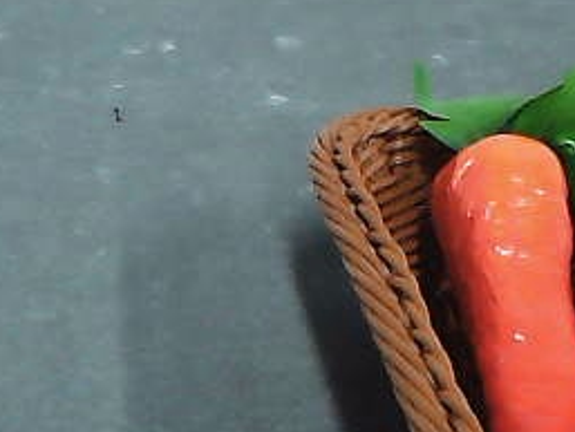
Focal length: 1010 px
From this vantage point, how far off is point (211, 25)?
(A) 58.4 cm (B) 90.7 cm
(A)
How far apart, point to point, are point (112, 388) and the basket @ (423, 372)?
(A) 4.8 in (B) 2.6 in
(A)
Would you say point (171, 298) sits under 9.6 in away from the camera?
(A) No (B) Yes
(A)
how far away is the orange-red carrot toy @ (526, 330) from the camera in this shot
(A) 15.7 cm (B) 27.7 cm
(B)
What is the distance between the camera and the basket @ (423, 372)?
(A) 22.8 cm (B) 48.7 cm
(A)
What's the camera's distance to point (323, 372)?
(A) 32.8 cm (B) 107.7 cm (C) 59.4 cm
(A)
